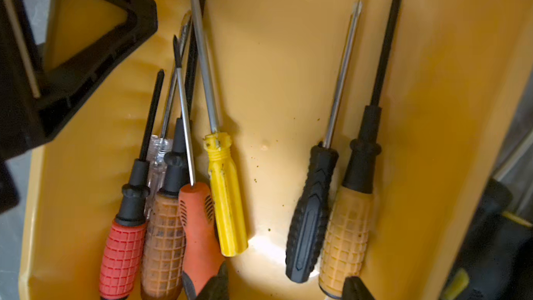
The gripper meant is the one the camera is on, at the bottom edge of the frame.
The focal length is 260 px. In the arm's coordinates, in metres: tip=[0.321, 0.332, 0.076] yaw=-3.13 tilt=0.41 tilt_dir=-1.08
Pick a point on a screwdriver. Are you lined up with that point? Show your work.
Screwdriver: at (306, 233)
Going straight down, the gripper lands at: (294, 232)
Gap right in the picture ≈ 0.007 m
Gap up in the picture ≈ 0.001 m
Picture right, in the arm's axes = (cos(yaw), sin(yaw)) = (cos(-3.13), sin(-3.13)) = (-1.000, -0.012)
Picture up, in the arm's axes = (-sin(yaw), cos(yaw)) = (0.012, -1.000)
Move = gap right × picture right + gap up × picture up = 0.007 × (-1.000, -0.012) + 0.001 × (0.012, -1.000) = (-0.007, -0.001) m
Target = tip + move = (0.321, 0.332) + (-0.007, -0.001) = (0.314, 0.331) m
Length of the move = √((-0.007)² + (-0.001)²) = 0.007 m
Lined up (within 0.02 m)? 0.007 < 0.02, so yes
